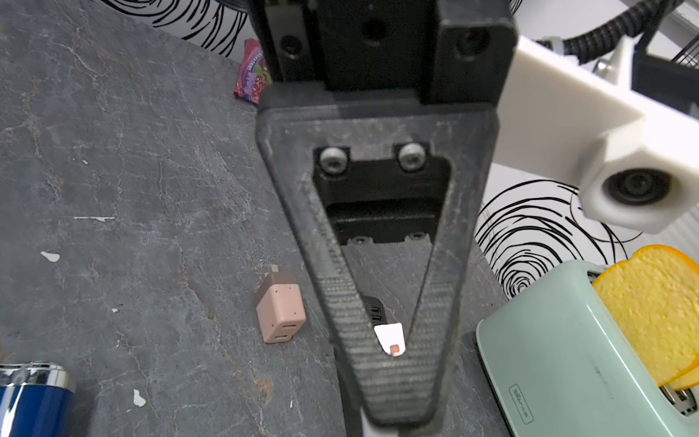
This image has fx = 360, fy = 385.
[INFO] direct distance the spot at pixel x=170, y=380–the plug adapter at x=280, y=311: 8.6 cm
[INFO] the spot at pixel x=469, y=75–the spot at pixel x=184, y=166 distance: 37.2 cm
[INFO] the spot at pixel x=170, y=380 distance from lens: 26.5 cm
[INFO] farther of the spot at pixel x=469, y=75 and the plug adapter at x=280, y=311: the plug adapter at x=280, y=311
[INFO] the spot at pixel x=184, y=166 camera depth: 40.8 cm
